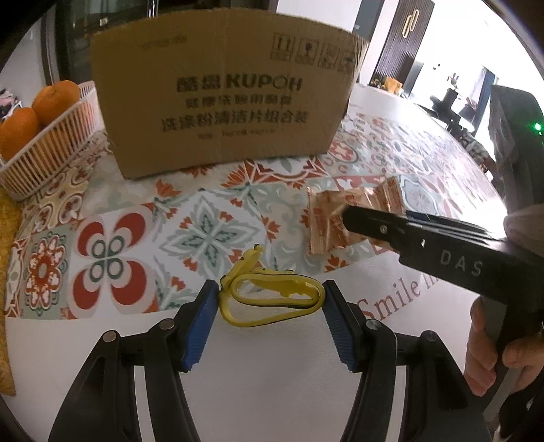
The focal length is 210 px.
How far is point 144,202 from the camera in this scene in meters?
0.168

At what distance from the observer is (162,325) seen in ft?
0.228

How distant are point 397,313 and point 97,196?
312 millimetres

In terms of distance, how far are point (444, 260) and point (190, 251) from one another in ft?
0.518

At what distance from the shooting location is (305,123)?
185mm

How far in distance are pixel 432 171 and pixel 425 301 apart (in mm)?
288

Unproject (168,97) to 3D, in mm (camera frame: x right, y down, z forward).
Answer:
(-78, -102, 122)

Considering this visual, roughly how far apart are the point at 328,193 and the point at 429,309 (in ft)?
0.510

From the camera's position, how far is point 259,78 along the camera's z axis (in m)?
0.133

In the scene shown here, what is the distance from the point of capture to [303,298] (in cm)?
11.6

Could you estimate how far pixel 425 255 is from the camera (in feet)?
0.220

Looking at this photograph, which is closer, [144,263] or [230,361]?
[230,361]

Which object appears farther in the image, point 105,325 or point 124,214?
point 124,214

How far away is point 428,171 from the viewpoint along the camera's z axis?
298 mm

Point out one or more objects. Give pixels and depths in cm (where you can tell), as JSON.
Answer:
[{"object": "white basket", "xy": [51, 150]}, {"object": "packets", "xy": [326, 221], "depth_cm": 15.7}, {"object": "large cardboard box", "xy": [224, 102], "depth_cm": 14.4}]

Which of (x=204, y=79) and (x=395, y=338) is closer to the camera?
(x=395, y=338)

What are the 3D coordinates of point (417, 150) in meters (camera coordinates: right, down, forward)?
(0.312, -0.172, 0.337)

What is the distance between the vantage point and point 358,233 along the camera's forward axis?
0.135 metres
